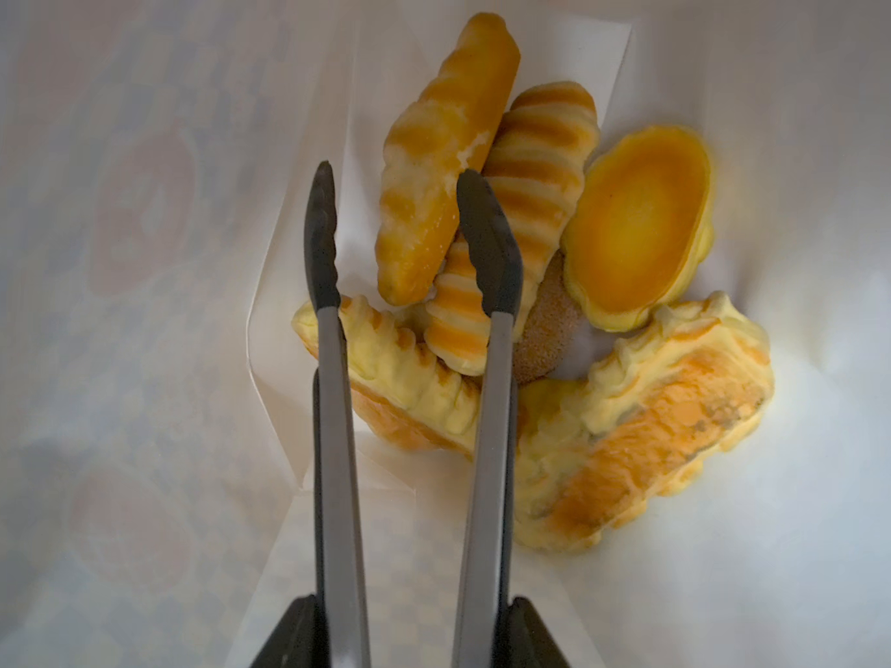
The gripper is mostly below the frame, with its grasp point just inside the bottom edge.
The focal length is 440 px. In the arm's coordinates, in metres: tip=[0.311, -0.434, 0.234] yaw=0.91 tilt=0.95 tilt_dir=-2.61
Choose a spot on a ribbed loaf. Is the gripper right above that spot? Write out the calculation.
Ribbed loaf: pixel (443, 154)
Going straight down, the gripper lands at: (660, 481)
Gap right in the image ≈ -0.072 m
Gap up in the image ≈ 0.122 m
Image right, in the arm's axes = (cos(yaw), sin(yaw)) = (cos(0.91), sin(0.91)) = (0.614, 0.790)
Image up, in the arm's axes = (-sin(yaw), cos(yaw)) = (-0.790, 0.614)
Move = gap right × image right + gap up × image up = -0.072 × (0.614, 0.790) + 0.122 × (-0.790, 0.614) = (-0.141, 0.018) m
New position = tip + move = (0.311, -0.434) + (-0.141, 0.018) = (0.170, -0.416) m
Length of the move = √((-0.141)² + 0.018²) = 0.142 m
Lined up (within 0.02 m)? 0.142 ≥ 0.02, so no
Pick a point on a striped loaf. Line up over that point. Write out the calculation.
Striped loaf: pixel (534, 176)
Going straight down, the gripper lands at: (660, 481)
Gap right in the image ≈ -0.055 m
Gap up in the image ≈ 0.116 m
Image right, in the arm's axes = (cos(yaw), sin(yaw)) = (cos(0.91), sin(0.91)) = (0.614, 0.790)
Image up, in the arm's axes = (-sin(yaw), cos(yaw)) = (-0.790, 0.614)
Move = gap right × image right + gap up × image up = -0.055 × (0.614, 0.790) + 0.116 × (-0.790, 0.614) = (-0.125, 0.028) m
New position = tip + move = (0.311, -0.434) + (-0.125, 0.028) = (0.186, -0.406) m
Length of the move = √((-0.125)² + 0.028²) = 0.128 m
Lined up to begin with (within 0.02 m)? 0.128 ≥ 0.02, so no
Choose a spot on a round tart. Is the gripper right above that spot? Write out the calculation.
Round tart: pixel (640, 222)
Going straight down, the gripper lands at: (660, 481)
Gap right in the image ≈ -0.023 m
Gap up in the image ≈ 0.097 m
Image right, in the arm's axes = (cos(yaw), sin(yaw)) = (cos(0.91), sin(0.91)) = (0.614, 0.790)
Image up, in the arm's axes = (-sin(yaw), cos(yaw)) = (-0.790, 0.614)
Move = gap right × image right + gap up × image up = -0.023 × (0.614, 0.790) + 0.097 × (-0.790, 0.614) = (-0.091, 0.041) m
New position = tip + move = (0.311, -0.434) + (-0.091, 0.041) = (0.220, -0.393) m
Length of the move = √((-0.091)² + 0.041²) = 0.100 m
Lined up (within 0.02 m)? 0.100 ≥ 0.02, so no
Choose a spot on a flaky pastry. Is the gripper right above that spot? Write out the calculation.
Flaky pastry: pixel (656, 417)
Going straight down, the gripper lands at: (660, 481)
Gap right in the image ≈ -0.001 m
Gap up in the image ≈ 0.024 m
Image right, in the arm's axes = (cos(yaw), sin(yaw)) = (cos(0.91), sin(0.91)) = (0.614, 0.790)
Image up, in the arm's axes = (-sin(yaw), cos(yaw)) = (-0.790, 0.614)
Move = gap right × image right + gap up × image up = -0.001 × (0.614, 0.790) + 0.024 × (-0.790, 0.614) = (-0.020, 0.014) m
New position = tip + move = (0.311, -0.434) + (-0.020, 0.014) = (0.291, -0.420) m
Length of the move = √((-0.020)² + 0.014²) = 0.024 m
Lined up (within 0.02 m)? 0.024 ≥ 0.02, so no
